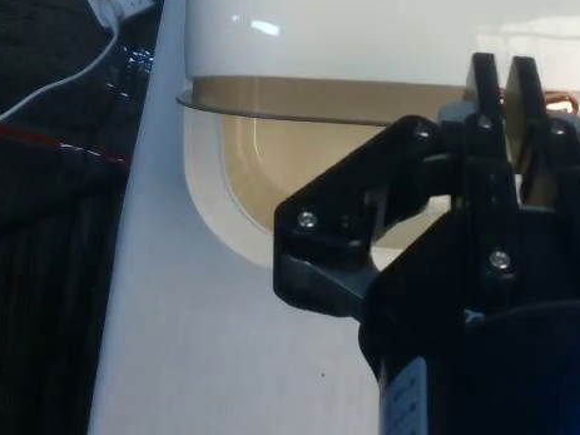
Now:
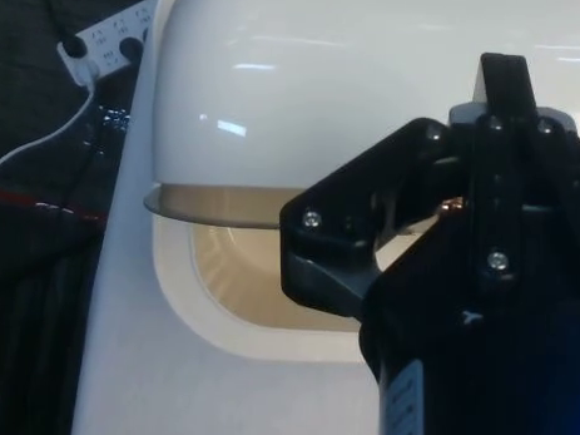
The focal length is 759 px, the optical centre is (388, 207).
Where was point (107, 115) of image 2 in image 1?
[131, 57]
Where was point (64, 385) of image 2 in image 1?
[90, 322]
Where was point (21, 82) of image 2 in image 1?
[46, 22]
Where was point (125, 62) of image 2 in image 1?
[149, 2]
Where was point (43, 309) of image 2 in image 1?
[69, 247]
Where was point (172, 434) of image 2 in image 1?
[199, 355]
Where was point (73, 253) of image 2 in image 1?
[98, 193]
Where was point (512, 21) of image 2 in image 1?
out of view
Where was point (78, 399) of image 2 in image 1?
[107, 319]
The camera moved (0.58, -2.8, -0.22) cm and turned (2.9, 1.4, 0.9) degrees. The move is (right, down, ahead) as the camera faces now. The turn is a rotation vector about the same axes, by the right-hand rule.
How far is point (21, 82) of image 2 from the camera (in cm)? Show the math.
Same point in image 1: (46, 22)
Lens distortion: small
With the camera's turn undone = (46, 22) rotated by (-2.9, -1.4, -0.9) degrees = (25, 66)
Shift in y = 66 - 82 = -16 px
Pixels from centre = 66 - 207 = -141 px
Depth = (focal length * move down - pixels from centre * move ahead) / shift = (759 * (-2.8) - (-141) * (-0.22)) / (-16) = (-2125.2 - 31.02) / (-16) = -2156.22 / (-16) = 134.8 cm
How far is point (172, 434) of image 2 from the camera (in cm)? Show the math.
Same point in image 1: (199, 355)
Lens distortion: small
With the camera's turn undone = (199, 355) rotated by (-2.9, -1.4, -0.9) degrees = (180, 400)
Shift in y = 400 - 434 = -34 px
Pixels from centre = 400 - 207 = 193 px
Depth = (focal length * move down - pixels from centre * move ahead) / shift = (759 * (-2.8) - 193 * (-0.22)) / (-34) = (-2125.2 - (-42.46)) / (-34) = -2082.74 / (-34) = 61.3 cm
